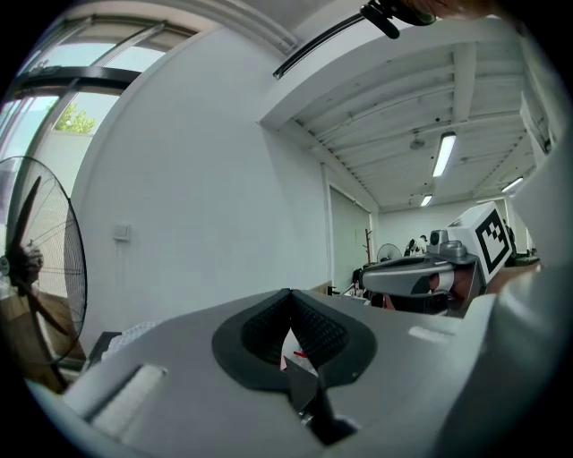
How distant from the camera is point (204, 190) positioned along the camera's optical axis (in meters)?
0.725

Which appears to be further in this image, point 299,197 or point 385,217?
point 385,217

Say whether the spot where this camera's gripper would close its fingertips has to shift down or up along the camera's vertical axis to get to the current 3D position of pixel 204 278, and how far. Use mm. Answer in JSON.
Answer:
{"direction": "down", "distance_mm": 246}

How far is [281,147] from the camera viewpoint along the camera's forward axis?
4.109 ft

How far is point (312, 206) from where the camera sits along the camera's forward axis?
5.063ft

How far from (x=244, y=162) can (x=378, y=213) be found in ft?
16.968

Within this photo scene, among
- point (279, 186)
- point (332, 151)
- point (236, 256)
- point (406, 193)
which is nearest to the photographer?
point (236, 256)

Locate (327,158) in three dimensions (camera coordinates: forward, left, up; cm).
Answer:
(184.6, -57.8, 101.8)

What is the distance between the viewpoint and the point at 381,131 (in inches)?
52.31

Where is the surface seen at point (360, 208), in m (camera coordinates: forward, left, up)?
(3.656, -2.103, 0.526)

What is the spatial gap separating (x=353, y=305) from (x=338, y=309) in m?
0.012

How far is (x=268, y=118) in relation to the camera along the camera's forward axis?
3.420ft

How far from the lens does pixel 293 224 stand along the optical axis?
4.112 feet

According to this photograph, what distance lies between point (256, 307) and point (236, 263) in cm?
83.0

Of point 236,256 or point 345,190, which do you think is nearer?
point 236,256

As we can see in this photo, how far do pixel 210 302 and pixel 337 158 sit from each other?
248.6cm

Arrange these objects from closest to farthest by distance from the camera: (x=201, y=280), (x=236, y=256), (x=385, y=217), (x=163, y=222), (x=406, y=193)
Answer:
(x=163, y=222) → (x=201, y=280) → (x=236, y=256) → (x=406, y=193) → (x=385, y=217)

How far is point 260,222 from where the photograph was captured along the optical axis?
38.98 inches

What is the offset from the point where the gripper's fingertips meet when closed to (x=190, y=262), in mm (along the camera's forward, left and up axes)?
(523, 548, -144)

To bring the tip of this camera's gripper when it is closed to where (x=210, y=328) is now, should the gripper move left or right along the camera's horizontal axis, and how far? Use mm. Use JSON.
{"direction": "left", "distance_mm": 47}

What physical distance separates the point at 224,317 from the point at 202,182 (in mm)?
876

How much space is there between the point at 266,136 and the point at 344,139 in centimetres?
114.8

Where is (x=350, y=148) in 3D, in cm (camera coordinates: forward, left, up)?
(175.3, -93.2, 118.7)

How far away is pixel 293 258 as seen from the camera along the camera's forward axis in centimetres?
120.1

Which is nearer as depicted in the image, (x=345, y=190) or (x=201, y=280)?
(x=201, y=280)

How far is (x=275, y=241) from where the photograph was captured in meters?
1.072

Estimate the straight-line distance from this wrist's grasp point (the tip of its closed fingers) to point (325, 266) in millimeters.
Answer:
1634
